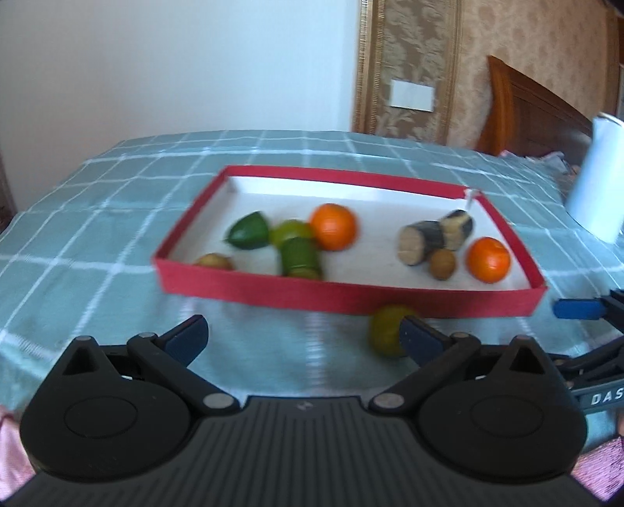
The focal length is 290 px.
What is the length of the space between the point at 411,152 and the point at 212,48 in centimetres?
61.8

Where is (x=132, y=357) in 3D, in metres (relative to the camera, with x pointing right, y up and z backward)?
(-0.057, -0.037, -0.078)

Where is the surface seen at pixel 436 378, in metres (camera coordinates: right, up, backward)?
(0.037, -0.036, -0.068)

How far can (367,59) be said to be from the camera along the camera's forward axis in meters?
0.71

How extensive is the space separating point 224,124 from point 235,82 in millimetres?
135

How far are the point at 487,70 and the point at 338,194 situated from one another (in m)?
1.13

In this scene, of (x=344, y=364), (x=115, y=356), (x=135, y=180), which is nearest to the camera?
(x=115, y=356)

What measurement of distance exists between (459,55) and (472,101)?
23.8 cm

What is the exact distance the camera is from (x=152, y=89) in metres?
0.67

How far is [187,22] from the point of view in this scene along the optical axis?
588 mm

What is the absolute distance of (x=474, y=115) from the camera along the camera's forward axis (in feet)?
3.22

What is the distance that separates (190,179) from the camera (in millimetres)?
387

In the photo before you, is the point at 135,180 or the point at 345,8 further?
the point at 345,8

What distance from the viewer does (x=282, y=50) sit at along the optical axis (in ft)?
2.36

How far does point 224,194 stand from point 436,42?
0.92 m

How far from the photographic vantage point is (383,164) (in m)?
0.47

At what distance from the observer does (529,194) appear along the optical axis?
45.1cm

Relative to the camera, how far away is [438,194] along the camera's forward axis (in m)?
0.33

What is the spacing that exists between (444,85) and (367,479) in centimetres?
110.6

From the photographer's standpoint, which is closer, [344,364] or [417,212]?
[344,364]

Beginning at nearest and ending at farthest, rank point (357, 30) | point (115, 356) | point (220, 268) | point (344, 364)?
1. point (115, 356)
2. point (344, 364)
3. point (220, 268)
4. point (357, 30)

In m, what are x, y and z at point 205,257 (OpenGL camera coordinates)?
(-0.071, -0.007, -0.200)

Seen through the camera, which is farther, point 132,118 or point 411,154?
point 132,118
